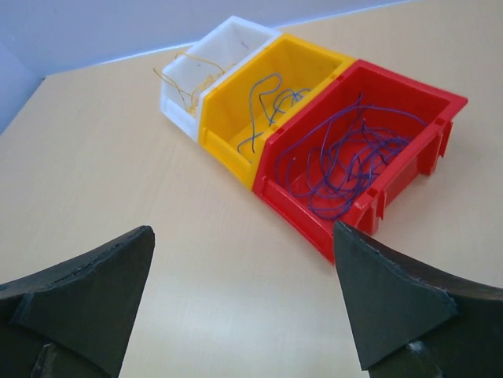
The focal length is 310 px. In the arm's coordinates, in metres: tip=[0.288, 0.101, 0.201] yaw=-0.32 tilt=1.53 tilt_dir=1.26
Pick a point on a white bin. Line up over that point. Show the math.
White bin: at (238, 38)
Going straight down, the gripper lands at: (310, 324)
Gap right in the image ≈ -0.050 m
Gap up in the image ≈ 0.409 m
Image right, in the arm's axes = (cos(yaw), sin(yaw)) = (cos(-0.32), sin(-0.32)) = (0.949, -0.315)
Image up, in the arm's axes = (-sin(yaw), cos(yaw)) = (0.315, 0.949)
Move = gap right × image right + gap up × image up = -0.050 × (0.949, -0.315) + 0.409 × (0.315, 0.949) = (0.081, 0.404) m
Target = tip + move = (0.288, 0.101) + (0.081, 0.404) = (0.369, 0.505) m
Length of the move = √(0.081² + 0.404²) = 0.412 m
Lined up before the move (within 0.02 m)? 0.412 ≥ 0.02, so no
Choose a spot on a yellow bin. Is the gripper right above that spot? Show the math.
Yellow bin: at (304, 64)
Going straight down, the gripper lands at: (310, 324)
Gap right in the image ≈ 0.041 m
Gap up in the image ≈ 0.302 m
Image right, in the arm's axes = (cos(yaw), sin(yaw)) = (cos(-0.32), sin(-0.32)) = (0.949, -0.315)
Image up, in the arm's axes = (-sin(yaw), cos(yaw)) = (0.315, 0.949)
Move = gap right × image right + gap up × image up = 0.041 × (0.949, -0.315) + 0.302 × (0.315, 0.949) = (0.134, 0.274) m
Target = tip + move = (0.288, 0.101) + (0.134, 0.274) = (0.422, 0.375) m
Length of the move = √(0.134² + 0.274²) = 0.305 m
Lined up (within 0.02 m)? 0.305 ≥ 0.02, so no
